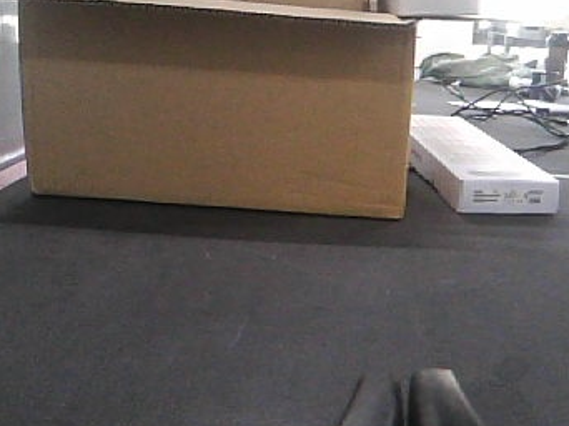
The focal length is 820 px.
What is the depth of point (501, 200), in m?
1.07
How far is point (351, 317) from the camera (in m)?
0.69
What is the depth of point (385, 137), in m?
0.97
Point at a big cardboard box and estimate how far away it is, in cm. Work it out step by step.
Pixel: (178, 100)
Opposite edges: (22, 88), (409, 116)
Apparent size = √((409 − 22)² + (116 − 88)²) = 388 px
Real size ≈ 43.8 cm
Distance from the camera = focal length × real size / apparent size = 820 × 43.8 / 388 = 92.6 cm
